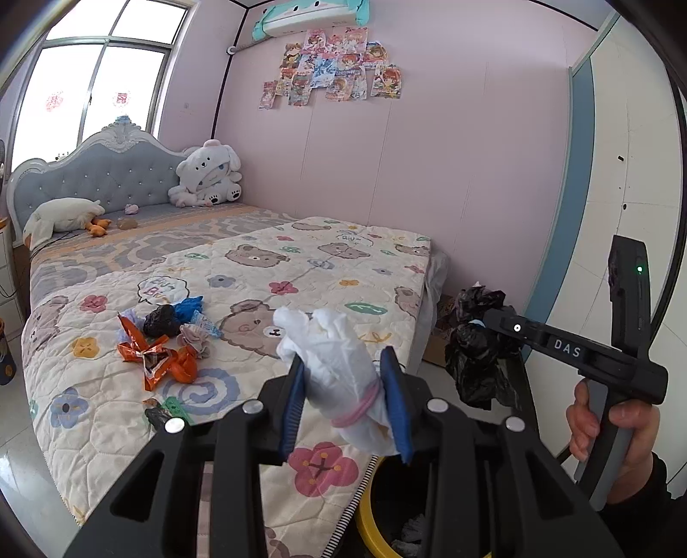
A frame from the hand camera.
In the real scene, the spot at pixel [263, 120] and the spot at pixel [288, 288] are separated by 1.93 m, point to point.
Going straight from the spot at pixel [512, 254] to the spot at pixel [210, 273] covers 1.65 m.
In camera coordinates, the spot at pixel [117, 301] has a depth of 0.46 m.
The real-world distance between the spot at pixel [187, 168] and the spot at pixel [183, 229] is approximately 0.97 m.
